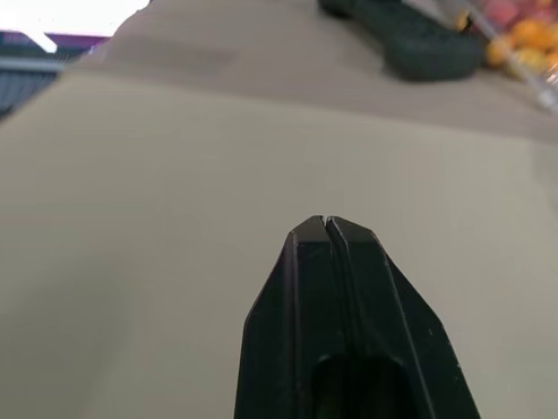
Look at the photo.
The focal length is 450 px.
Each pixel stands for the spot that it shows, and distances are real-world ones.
How far are the spot at (18,8) and the spot at (548,232) from each other?
Roughly 779 mm
Is the spot at (523,6) more in the foreground than the spot at (75,105)?
No
From the camera, how far is the spot at (548,232)?
Roughly 218 mm
What is the distance between the spot at (2,124) and the spot at (75,105), measured point to point?
Roughly 44 mm
What is the distance between the camera and the spot at (48,116)?
Roughly 284 mm
Checking: how far is the spot at (2,124) from my camera right now?
Roughly 274 mm
Which of the two, the spot at (18,8) or the spot at (482,88), is further from the camera?
The spot at (18,8)
